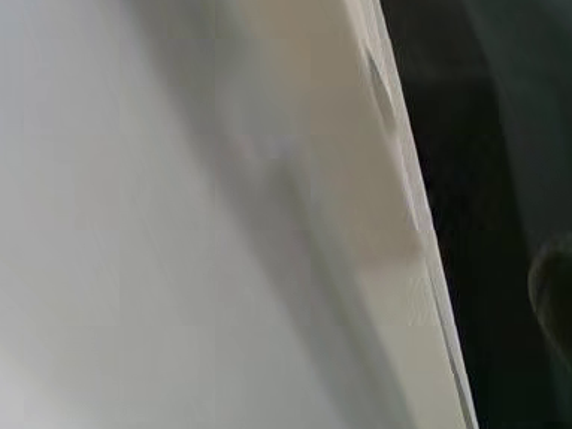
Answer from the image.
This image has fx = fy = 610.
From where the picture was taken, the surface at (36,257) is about 0.07 meters away.
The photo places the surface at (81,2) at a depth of 0.07 meters.
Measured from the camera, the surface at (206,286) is 0.08 meters away.
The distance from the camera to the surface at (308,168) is 0.07 meters.
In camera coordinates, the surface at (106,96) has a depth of 0.07 meters.
